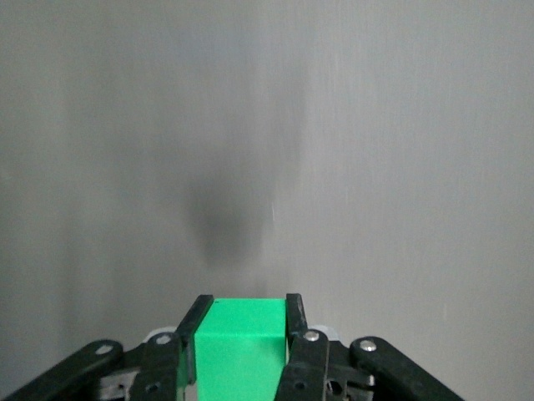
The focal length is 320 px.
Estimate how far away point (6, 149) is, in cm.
19.3
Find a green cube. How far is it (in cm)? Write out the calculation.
Location: (239, 337)
Edge pixels: (195, 349), (285, 349)
Size in pixels = 285 - 195 = 90 px
Real size ~ 3.4 cm
Depth = focal length * real size / size in pixels = 320 * 3.4 / 90 = 12.1 cm
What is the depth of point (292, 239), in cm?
20.8
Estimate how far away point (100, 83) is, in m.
0.19
